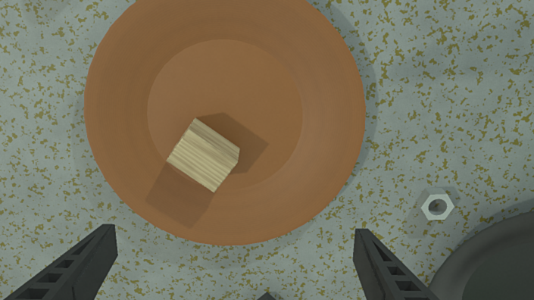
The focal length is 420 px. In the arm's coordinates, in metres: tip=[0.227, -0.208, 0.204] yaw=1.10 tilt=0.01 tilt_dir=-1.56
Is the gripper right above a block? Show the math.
Block: pixel (204, 155)
Where the gripper would land: (250, 111)
Offset right in the image ≈ -0.036 m
Offset up in the image ≈ -0.029 m
Image right, in the arm's axes = (cos(yaw), sin(yaw)) = (cos(1.10), sin(1.10)) = (0.454, 0.891)
Image up, in the arm's axes = (-sin(yaw), cos(yaw)) = (-0.891, 0.454)
Move = offset right * image right + offset up * image up = -0.036 * (0.454, 0.891) + (-0.029) * (-0.891, 0.454) = (0.009, -0.045) m
Target = tip + move = (0.227, -0.208) + (0.009, -0.045) = (0.236, -0.253) m
Distance to move = sqrt(0.009^2 + (-0.045)^2) = 0.046 m
Lined up (within 0.02 m)? 0.046 >= 0.02, so no
